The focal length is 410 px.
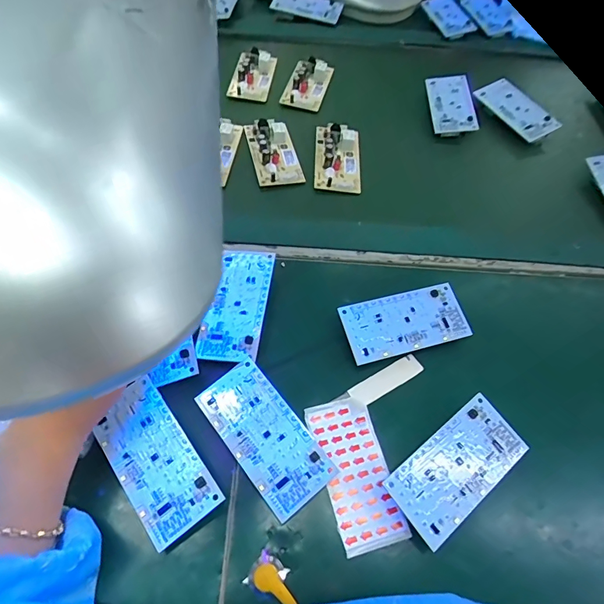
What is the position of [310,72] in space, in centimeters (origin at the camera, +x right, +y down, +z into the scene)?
(1.2, -32.6, 58.8)

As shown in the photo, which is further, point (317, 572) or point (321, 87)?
point (321, 87)

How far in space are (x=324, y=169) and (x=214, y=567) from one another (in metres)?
0.410

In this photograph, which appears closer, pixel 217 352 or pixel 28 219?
pixel 28 219

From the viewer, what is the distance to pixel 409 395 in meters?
0.364

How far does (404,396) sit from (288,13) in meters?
0.645

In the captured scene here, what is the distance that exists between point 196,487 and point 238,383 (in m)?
0.081

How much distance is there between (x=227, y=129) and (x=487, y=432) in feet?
1.435

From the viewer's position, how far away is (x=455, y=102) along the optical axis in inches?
21.33

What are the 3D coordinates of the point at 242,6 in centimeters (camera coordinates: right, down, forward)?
(-10.0, -49.7, 69.5)

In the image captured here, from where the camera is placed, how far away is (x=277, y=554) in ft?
0.966

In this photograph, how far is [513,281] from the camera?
1.444 feet

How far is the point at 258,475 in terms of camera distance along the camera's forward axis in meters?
0.310

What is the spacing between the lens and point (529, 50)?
23.75 inches

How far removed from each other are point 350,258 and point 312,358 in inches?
4.65

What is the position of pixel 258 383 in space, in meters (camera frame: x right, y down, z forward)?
(-0.035, 0.066, 0.335)

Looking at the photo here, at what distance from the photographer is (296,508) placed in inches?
11.79

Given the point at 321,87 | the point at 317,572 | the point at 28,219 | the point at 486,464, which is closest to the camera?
the point at 28,219

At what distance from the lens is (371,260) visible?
16.90 inches

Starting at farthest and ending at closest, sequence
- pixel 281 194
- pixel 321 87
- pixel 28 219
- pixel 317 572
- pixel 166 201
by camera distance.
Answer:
pixel 321 87 > pixel 281 194 > pixel 317 572 > pixel 166 201 > pixel 28 219

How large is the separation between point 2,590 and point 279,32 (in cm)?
78.6

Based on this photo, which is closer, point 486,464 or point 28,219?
point 28,219

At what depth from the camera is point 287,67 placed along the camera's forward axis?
2.026 ft
